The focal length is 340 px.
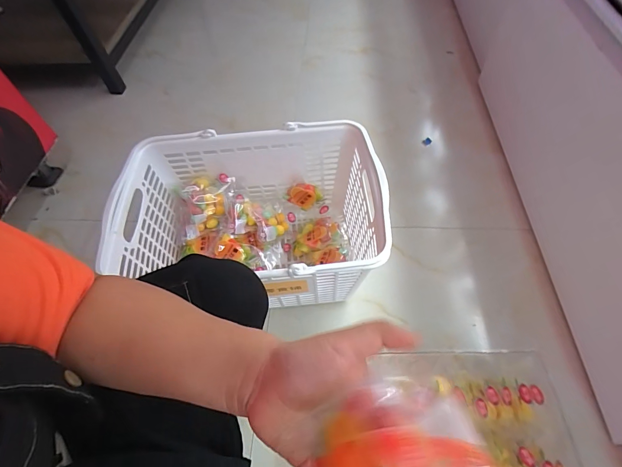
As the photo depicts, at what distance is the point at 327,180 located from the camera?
2.345 ft

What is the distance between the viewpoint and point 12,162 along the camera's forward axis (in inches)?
28.86

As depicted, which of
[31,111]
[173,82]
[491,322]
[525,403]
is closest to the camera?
[525,403]

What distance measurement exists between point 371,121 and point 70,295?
81.4 cm

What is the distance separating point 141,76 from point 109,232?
2.623ft

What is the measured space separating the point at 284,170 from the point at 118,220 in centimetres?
31.9

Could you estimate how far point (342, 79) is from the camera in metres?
1.12

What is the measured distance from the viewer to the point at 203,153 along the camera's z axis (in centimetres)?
65.5

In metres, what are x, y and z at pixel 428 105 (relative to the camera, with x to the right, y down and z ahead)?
(0.319, -0.350, 0.911)

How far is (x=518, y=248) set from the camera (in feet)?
2.30

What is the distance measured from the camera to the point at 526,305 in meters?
0.65

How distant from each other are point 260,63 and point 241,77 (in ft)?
0.38

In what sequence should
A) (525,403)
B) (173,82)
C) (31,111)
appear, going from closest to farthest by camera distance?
(525,403) → (31,111) → (173,82)

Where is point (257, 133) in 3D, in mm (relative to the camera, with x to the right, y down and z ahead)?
(-99, -186, 624)

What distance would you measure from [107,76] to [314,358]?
1240 millimetres

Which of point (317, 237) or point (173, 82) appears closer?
point (317, 237)

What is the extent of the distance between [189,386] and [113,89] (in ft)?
3.94

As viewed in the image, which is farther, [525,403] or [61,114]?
[61,114]

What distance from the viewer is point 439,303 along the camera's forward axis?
2.216 ft

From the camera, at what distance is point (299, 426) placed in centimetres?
20.4

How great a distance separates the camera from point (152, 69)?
42.79 inches

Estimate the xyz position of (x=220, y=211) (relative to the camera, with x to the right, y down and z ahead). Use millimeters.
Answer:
(-187, -46, 697)
